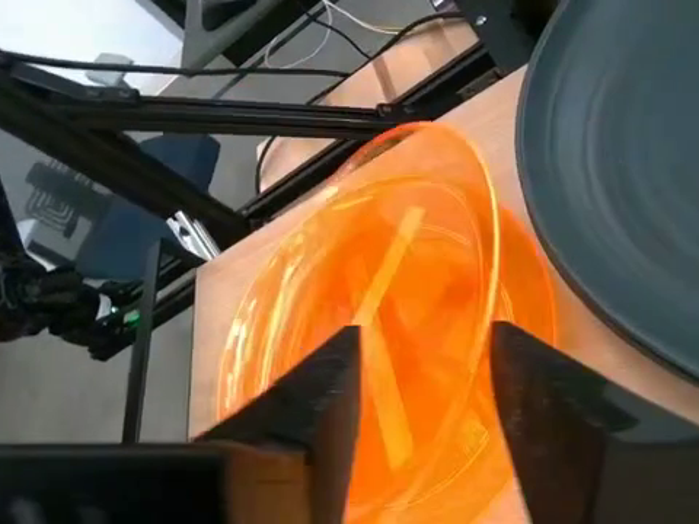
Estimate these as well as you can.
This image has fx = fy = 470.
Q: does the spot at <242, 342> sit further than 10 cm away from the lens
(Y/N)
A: Y
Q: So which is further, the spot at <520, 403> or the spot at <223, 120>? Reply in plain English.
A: That's the spot at <223, 120>.
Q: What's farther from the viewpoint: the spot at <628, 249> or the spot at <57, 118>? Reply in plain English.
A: I'd go with the spot at <57, 118>.
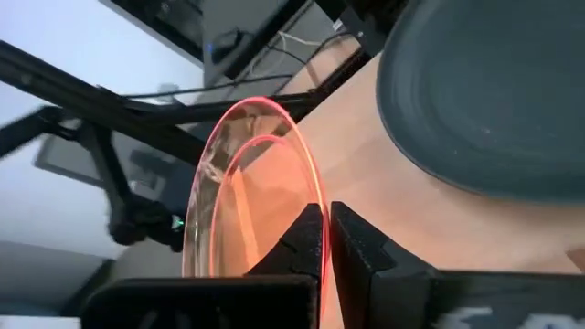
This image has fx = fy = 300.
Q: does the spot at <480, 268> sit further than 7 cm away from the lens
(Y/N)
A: Y
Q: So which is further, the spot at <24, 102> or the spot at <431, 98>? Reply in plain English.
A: That's the spot at <24, 102>.
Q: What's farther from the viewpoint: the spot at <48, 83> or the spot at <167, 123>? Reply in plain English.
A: I'd go with the spot at <167, 123>.
